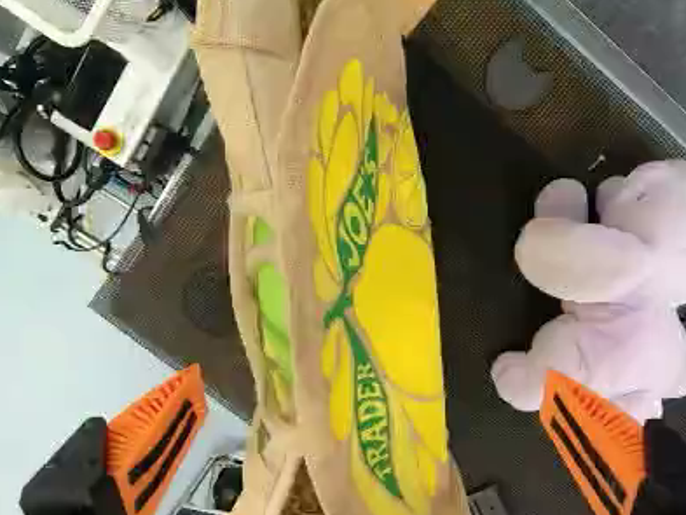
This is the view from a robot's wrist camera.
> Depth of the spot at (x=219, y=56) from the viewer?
25.5 cm
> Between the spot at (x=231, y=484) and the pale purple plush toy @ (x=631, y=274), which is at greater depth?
the spot at (x=231, y=484)
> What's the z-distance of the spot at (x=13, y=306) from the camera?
127.7 cm
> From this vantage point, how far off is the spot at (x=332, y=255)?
30.9 cm
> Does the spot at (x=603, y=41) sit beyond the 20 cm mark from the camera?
yes
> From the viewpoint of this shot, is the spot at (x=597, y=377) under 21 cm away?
no
